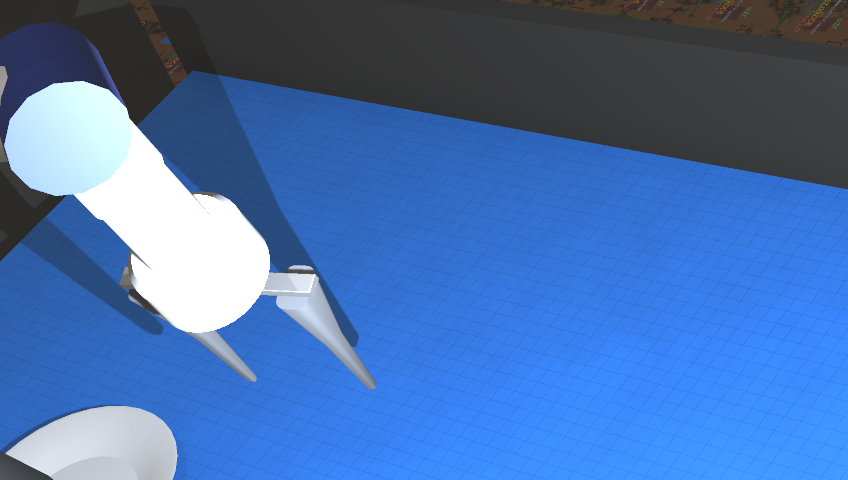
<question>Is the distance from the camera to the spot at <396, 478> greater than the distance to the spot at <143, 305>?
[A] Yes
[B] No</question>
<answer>[A]</answer>
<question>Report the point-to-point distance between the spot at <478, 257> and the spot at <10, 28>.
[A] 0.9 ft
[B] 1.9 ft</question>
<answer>[B]</answer>
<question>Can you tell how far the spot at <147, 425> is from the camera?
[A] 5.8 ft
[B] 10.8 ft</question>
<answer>[A]</answer>
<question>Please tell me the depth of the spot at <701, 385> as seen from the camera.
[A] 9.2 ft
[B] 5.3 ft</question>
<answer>[B]</answer>
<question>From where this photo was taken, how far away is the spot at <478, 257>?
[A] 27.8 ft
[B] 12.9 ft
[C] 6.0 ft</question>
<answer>[C]</answer>
